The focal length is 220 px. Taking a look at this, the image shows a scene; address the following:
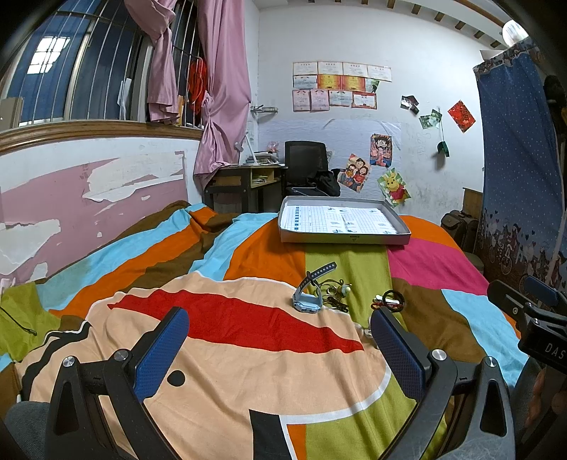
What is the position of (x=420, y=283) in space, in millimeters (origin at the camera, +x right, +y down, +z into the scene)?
(333, 89, 438)

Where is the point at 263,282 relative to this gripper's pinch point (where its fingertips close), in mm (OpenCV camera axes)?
(-35, 39, 316)

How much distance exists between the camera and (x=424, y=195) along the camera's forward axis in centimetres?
202.3

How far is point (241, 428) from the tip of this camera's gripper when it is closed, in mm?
176

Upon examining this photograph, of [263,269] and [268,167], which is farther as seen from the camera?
[268,167]

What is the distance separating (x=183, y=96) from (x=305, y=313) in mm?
1501

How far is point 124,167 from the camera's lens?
2.538ft

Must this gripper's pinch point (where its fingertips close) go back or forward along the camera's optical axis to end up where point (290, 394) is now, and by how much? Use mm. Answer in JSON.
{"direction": "forward", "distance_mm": 92}

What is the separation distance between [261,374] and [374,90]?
2.651 metres

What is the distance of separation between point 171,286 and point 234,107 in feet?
5.641

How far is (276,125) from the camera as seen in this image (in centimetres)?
221.9

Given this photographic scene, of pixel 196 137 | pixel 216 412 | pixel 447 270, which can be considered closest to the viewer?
pixel 216 412

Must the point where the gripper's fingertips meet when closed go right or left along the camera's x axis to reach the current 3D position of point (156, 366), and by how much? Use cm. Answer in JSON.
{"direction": "left", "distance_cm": 5.0}

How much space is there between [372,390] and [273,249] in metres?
0.398

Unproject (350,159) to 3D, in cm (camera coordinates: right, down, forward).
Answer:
(75.8, -94.8, 214.7)

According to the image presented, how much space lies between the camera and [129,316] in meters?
0.311

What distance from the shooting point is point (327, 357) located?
27.9cm

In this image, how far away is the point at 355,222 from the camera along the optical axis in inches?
23.88

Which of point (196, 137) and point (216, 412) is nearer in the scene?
point (216, 412)

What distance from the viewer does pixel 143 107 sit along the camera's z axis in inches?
30.64

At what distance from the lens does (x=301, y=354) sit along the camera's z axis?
0.285 meters

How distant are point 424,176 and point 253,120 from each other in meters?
2.026

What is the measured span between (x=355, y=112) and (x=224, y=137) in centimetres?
144.7

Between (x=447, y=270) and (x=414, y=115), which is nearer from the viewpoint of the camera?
(x=447, y=270)

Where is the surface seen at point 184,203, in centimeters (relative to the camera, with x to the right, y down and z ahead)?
(-56.9, -25.6, 119.1)

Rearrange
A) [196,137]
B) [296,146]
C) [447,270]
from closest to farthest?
[447,270] → [196,137] → [296,146]

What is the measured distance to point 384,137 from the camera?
1.953m
